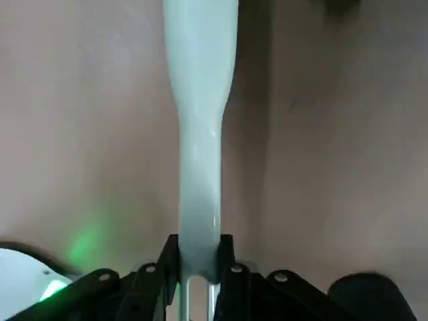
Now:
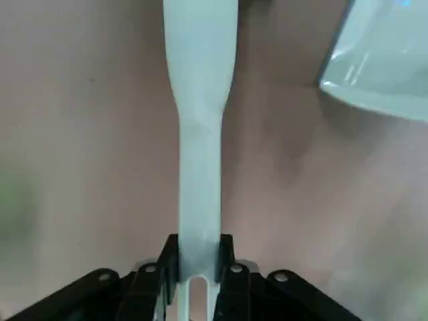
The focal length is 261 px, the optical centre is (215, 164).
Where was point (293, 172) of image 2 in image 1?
[409, 163]
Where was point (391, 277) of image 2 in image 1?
out of view
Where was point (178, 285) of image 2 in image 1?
moved
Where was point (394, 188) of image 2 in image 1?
out of view
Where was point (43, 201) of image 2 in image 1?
[175, 222]
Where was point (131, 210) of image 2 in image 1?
[251, 220]
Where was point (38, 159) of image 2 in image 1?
[169, 190]
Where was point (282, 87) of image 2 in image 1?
[394, 88]
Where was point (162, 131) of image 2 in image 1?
[277, 148]
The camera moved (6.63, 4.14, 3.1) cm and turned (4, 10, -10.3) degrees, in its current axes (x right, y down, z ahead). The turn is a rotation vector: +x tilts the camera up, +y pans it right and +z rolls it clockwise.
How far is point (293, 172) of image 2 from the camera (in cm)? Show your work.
Match in image 1: (409, 163)
Lens distortion: small
With the camera's turn undone = (409, 163) rotated by (-4, -10, 10.3) degrees = (343, 208)
Disparity in x = 343 − 293 = 50 px
Pixels from centre = 343 − 215 = 128 px
Depth = (focal length × move right − pixels from centre × move ahead) ÷ disparity = (261 × 6.63 − 128 × 3.1) ÷ 50 = (1730.43 − 396.8) ÷ 50 = 1333.63 ÷ 50 = 26.7 cm
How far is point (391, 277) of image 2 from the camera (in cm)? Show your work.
Match in image 1: out of view, so can't triangulate
Depth by eye ≈ 31.8 cm
